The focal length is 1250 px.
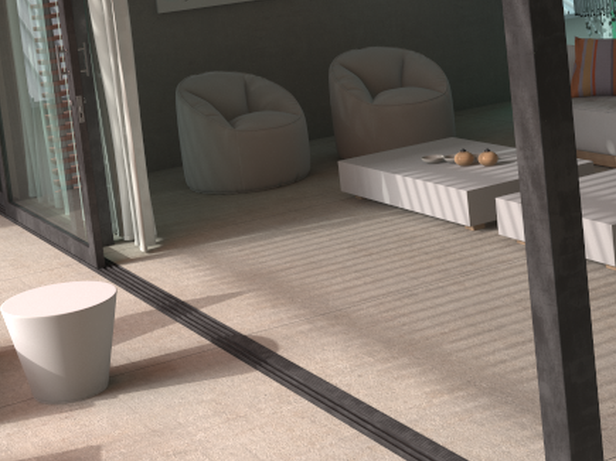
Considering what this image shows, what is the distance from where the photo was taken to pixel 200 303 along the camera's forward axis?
6.27 meters

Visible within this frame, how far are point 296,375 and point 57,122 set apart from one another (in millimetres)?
2897

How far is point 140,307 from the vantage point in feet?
20.9

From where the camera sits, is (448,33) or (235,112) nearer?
(235,112)

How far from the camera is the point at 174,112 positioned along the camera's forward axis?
9869 mm

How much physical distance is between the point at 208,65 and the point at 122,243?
2695 millimetres

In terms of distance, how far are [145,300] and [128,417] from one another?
1.53 m

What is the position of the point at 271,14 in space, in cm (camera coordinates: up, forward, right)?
(176, 1012, -30)

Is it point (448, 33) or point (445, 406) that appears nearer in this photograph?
point (445, 406)

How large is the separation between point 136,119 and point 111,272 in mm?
898

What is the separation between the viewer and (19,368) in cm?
568

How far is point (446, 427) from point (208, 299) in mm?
2098

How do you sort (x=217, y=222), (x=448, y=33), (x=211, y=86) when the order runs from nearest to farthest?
1. (x=217, y=222)
2. (x=211, y=86)
3. (x=448, y=33)

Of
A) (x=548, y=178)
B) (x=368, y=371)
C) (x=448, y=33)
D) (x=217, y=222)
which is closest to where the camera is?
(x=548, y=178)

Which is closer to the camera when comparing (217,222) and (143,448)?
(143,448)

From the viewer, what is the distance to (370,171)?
25.6 feet

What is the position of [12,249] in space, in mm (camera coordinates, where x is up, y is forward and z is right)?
(-114, 7911, -1851)

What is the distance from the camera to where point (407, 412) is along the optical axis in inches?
184

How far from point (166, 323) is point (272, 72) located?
4486mm

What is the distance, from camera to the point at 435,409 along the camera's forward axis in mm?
4668

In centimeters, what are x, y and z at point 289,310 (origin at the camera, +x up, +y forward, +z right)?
(-37, 600, -9)

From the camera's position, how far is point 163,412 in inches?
196

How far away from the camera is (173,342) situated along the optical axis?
5791mm
